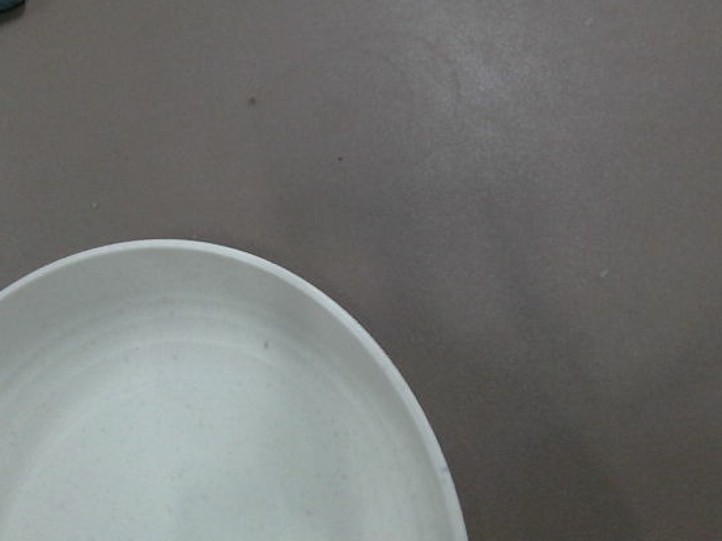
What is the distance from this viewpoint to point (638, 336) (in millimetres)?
167

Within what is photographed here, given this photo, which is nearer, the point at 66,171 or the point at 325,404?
the point at 325,404

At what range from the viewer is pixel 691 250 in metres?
0.17

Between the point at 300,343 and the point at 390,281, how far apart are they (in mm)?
34

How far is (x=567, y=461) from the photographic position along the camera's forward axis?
0.535 ft

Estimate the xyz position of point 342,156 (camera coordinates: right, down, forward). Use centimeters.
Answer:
(-0.7, -3.9, 20.9)

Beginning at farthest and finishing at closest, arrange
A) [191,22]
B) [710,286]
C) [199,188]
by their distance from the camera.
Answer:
[191,22], [199,188], [710,286]

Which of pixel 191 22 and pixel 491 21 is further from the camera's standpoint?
pixel 191 22

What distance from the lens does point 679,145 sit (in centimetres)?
17.9

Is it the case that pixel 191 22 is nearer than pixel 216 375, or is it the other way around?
pixel 216 375

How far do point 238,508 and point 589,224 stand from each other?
13.5 cm

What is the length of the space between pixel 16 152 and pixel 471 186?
186 mm

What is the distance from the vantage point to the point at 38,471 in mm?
203

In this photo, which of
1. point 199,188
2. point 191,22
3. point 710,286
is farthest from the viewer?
point 191,22

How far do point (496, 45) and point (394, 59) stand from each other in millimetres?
35

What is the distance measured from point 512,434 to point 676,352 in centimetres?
5.0

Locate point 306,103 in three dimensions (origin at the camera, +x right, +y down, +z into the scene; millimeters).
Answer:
(-20, -60, 219)

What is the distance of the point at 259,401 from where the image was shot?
188 mm

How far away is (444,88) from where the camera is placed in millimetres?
205

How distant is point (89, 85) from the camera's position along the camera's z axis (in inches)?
9.81

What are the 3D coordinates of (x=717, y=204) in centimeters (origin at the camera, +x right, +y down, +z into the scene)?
(10.2, -1.9, 17.1)

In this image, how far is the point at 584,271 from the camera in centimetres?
17.6

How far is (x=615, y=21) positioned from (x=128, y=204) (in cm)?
18.1
